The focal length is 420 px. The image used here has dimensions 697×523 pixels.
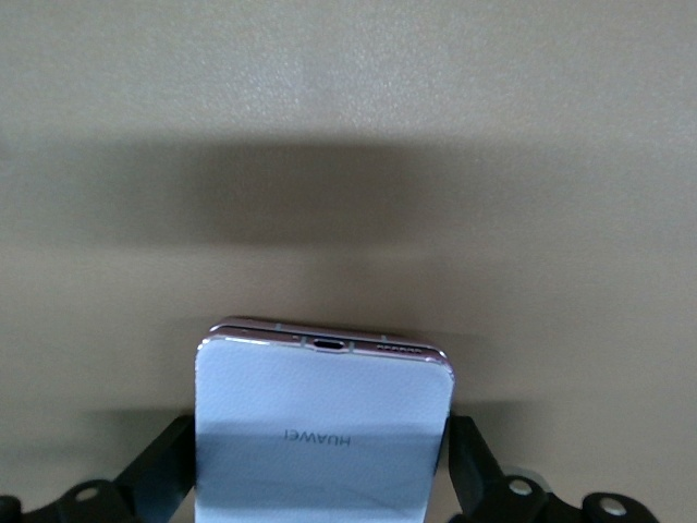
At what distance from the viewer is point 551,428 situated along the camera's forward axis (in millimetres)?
145

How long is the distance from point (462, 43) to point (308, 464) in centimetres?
12.8

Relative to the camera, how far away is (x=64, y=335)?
0.414ft

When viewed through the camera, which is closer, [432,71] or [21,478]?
[432,71]

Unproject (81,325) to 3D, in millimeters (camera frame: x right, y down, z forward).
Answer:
(-81, 18, 126)

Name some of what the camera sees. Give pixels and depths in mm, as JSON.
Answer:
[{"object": "phone", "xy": [322, 420], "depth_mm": 126}]

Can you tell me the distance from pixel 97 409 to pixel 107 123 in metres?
0.088

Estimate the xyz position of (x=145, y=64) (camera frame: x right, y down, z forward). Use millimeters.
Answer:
(-52, -51, 105)

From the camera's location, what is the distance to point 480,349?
0.441ft

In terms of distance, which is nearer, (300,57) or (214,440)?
(300,57)

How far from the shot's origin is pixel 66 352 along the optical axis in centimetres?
12.8

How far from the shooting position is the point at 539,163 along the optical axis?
118mm

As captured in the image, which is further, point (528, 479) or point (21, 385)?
point (21, 385)

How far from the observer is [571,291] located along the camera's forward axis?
130 mm

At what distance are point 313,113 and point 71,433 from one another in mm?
127

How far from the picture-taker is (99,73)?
0.106 meters

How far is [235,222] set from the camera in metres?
0.119

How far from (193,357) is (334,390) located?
0.045 metres
